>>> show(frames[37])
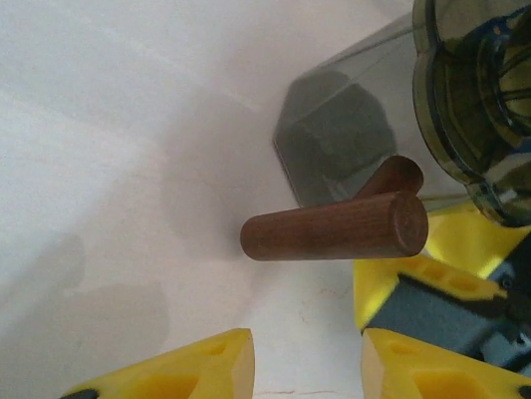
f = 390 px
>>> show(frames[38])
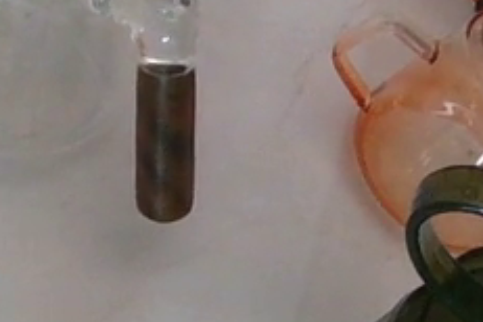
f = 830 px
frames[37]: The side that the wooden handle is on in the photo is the right.
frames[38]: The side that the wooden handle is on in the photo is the left.
